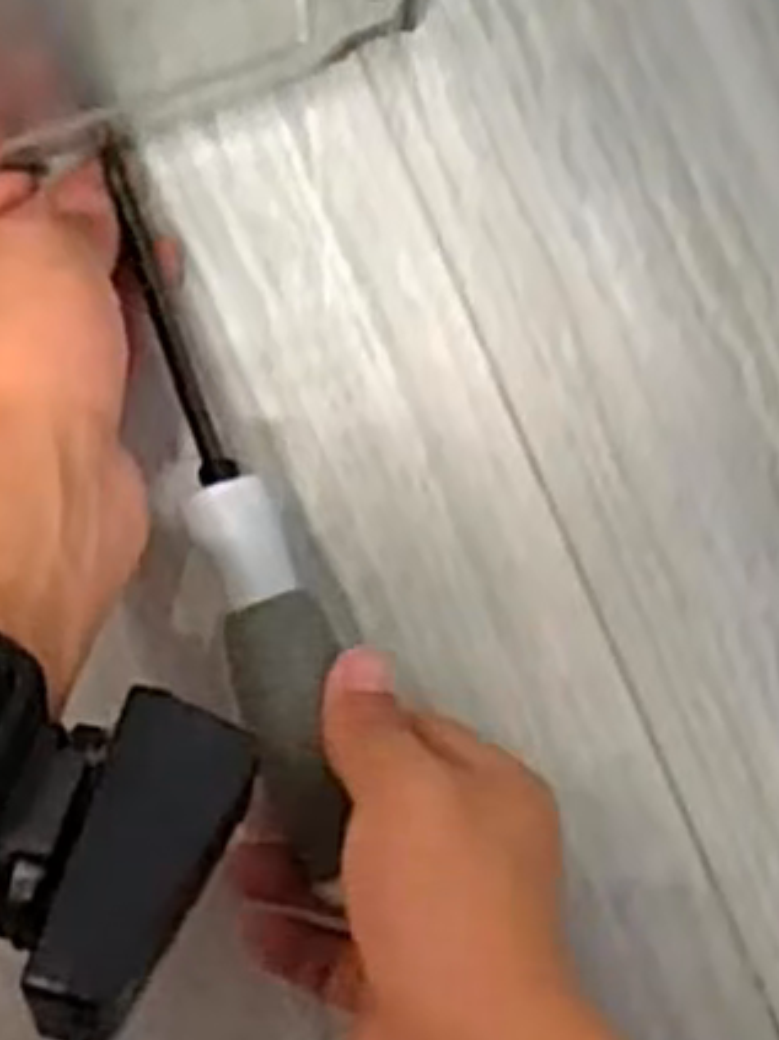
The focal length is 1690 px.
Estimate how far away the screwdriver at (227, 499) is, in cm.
44.9
